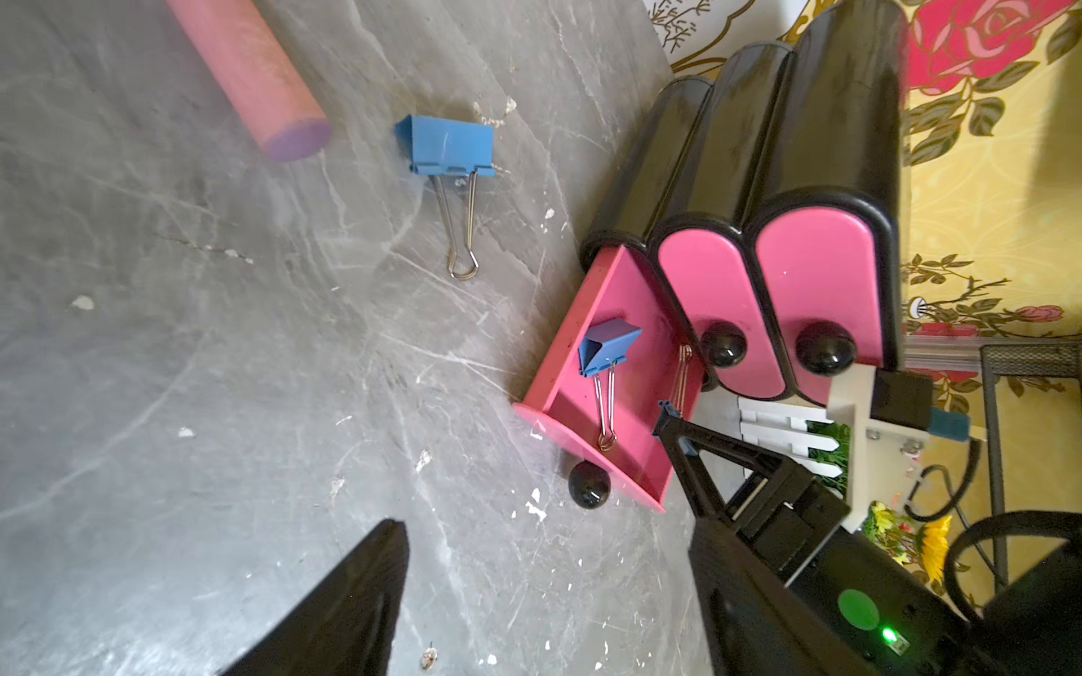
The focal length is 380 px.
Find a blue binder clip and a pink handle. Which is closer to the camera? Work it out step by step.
Blue binder clip: pixel (448, 146), depth ≈ 19.9 cm
Pink handle: pixel (231, 36), depth ≈ 12.5 cm
Depths: 12.5 < 19.9
Closer to the camera: pink handle
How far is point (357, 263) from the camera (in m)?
0.18
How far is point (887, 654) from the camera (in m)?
0.17
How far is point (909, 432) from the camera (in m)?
0.20
